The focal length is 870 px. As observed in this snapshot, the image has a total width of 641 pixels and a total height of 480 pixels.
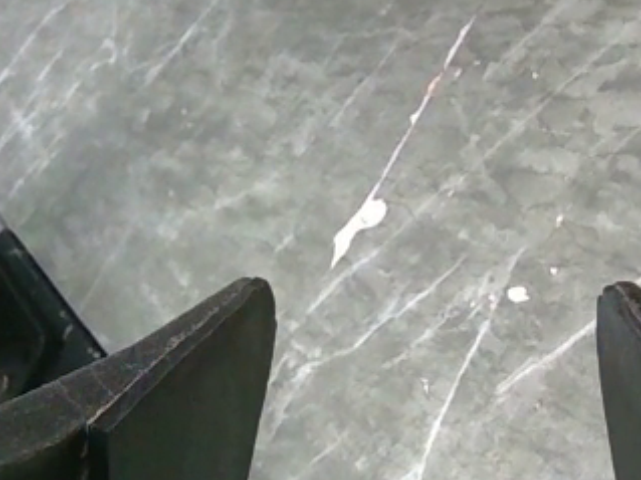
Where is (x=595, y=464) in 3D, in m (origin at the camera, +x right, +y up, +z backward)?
(0.082, -0.067, -0.254)

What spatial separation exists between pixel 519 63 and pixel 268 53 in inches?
5.87

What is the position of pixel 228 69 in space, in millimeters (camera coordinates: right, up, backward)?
(-45, 86, -445)

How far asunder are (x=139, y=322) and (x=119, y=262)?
0.135 feet

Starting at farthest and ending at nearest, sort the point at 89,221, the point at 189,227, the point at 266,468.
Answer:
the point at 89,221
the point at 189,227
the point at 266,468

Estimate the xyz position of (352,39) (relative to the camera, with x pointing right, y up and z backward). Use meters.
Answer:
(0.015, 0.089, -0.385)

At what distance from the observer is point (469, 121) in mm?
325

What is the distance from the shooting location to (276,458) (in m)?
0.35

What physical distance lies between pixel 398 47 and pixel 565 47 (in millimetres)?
83

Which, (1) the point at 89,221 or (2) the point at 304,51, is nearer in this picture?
(2) the point at 304,51

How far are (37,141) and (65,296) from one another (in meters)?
0.12

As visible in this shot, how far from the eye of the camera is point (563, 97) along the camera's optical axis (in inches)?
11.73

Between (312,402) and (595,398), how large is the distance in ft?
0.39

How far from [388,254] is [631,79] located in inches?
4.44

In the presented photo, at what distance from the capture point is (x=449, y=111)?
33.4cm

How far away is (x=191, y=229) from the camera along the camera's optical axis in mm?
427

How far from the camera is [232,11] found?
18.03 inches

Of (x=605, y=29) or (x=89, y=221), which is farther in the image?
(x=89, y=221)

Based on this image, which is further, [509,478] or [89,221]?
[89,221]

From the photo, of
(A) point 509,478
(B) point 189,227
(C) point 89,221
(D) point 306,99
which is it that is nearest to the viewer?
(A) point 509,478

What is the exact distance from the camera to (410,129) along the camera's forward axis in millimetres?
346

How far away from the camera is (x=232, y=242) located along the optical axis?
15.91 inches

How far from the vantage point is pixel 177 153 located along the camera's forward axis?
0.45 meters
